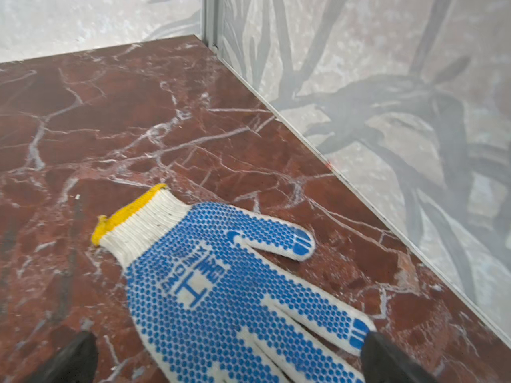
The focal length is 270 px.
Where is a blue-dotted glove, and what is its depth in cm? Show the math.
Pixel: (226, 315)
Opposite edges: (161, 368), (303, 280)
Size in the image = √((303 − 161)² + (368 − 280)²) = 167 px
Physical size ≈ 11.4 cm
Distance from the camera = focal length × physical size ÷ size in the image = 270 × 11.4 ÷ 167 = 18.4 cm
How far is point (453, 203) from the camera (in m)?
0.256
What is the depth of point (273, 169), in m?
0.294
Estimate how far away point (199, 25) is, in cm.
52.0
